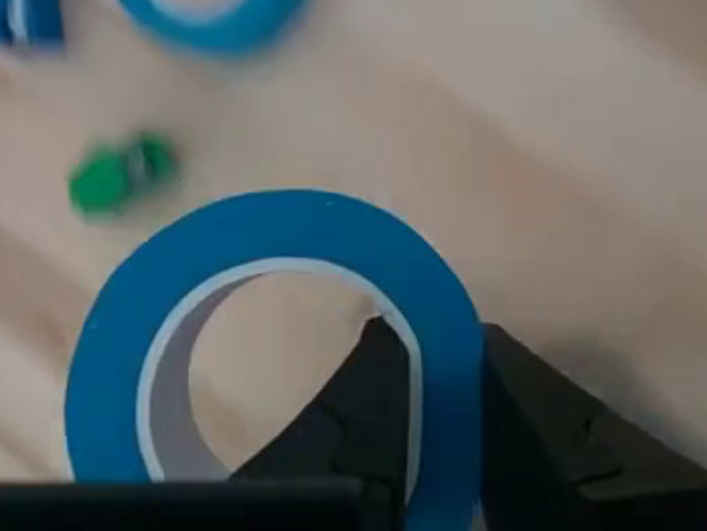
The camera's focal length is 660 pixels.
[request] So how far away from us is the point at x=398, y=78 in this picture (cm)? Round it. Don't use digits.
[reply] twenty-two centimetres
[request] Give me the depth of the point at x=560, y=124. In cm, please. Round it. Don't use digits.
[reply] twenty-one centimetres
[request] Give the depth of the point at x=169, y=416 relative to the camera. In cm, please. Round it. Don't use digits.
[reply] ten centimetres
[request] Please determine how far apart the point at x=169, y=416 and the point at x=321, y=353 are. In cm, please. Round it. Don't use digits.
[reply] fourteen centimetres
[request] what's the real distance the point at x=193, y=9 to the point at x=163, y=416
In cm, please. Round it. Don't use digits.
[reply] fifteen centimetres
